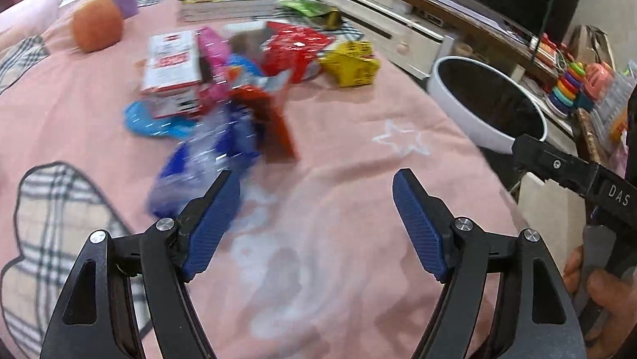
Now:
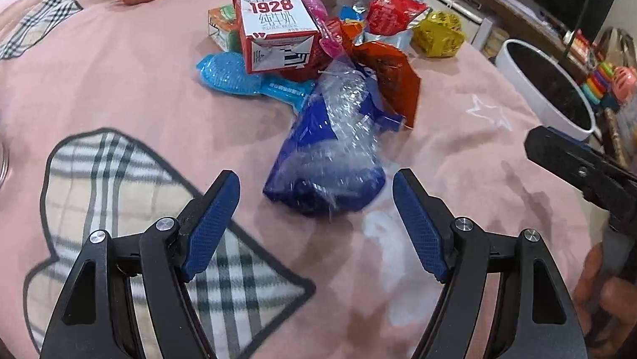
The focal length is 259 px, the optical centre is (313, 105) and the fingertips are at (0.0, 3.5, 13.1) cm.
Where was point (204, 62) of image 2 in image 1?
[130, 108]
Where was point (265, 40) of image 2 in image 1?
[157, 92]
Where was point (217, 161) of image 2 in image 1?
[132, 190]
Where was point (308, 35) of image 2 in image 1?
[191, 85]
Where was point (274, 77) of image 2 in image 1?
[182, 119]
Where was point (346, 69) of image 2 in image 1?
[220, 112]
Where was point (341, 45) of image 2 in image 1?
[226, 89]
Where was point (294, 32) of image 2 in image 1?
[179, 84]
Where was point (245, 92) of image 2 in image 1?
[154, 133]
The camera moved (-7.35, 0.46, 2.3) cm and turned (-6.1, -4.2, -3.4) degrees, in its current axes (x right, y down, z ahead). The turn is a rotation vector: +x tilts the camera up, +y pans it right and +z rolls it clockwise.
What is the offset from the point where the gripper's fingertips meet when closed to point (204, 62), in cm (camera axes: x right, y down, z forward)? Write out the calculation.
Match in image 1: (130, 108)
Lens distortion: too large to triangulate
Estimated depth ≈ 19.1 cm
Right of the camera ≈ -8.7 cm
Down from the camera ≈ -3.4 cm
From the fingertips = (right, down, depth) − fingertips = (-8.7, -3.4, 19.1) − (0.0, 3.5, 13.1) = (-8.7, -6.9, 6.0) cm
Between the fingers? no
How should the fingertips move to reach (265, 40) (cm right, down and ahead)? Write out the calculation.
Match in image 1: (157, 92)
Lens distortion: too large to triangulate
Estimated depth ≈ 15.2 cm
Right of the camera ≈ -2.9 cm
Down from the camera ≈ -4.0 cm
From the fingertips = (right, down, depth) − fingertips = (-2.9, -4.0, 15.2) − (0.0, 3.5, 13.1) = (-2.9, -7.5, 2.1) cm
Between the fingers? no
